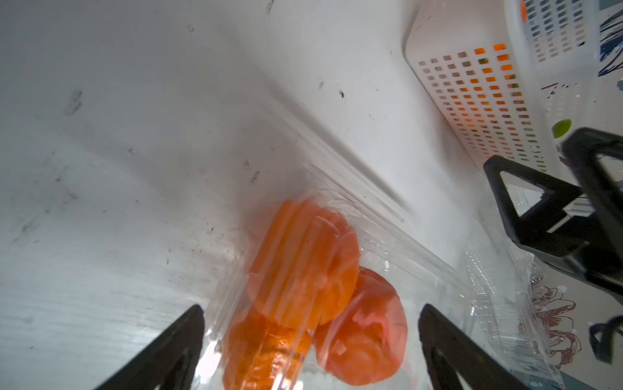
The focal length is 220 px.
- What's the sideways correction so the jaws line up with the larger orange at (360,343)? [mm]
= right: 30
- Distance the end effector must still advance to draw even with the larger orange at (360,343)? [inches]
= 0.6
